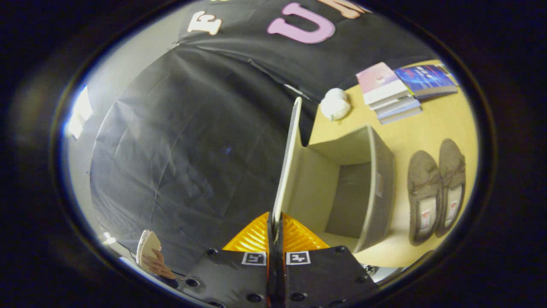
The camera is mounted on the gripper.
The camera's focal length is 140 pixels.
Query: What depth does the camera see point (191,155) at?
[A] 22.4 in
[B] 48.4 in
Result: A
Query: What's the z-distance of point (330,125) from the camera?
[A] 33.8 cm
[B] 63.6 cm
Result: B
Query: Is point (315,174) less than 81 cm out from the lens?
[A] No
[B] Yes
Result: B
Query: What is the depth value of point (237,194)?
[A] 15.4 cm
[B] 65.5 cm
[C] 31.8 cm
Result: B
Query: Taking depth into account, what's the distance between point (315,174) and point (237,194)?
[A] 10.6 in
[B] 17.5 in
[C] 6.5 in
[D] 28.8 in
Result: B
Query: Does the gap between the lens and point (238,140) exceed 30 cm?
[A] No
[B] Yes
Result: B
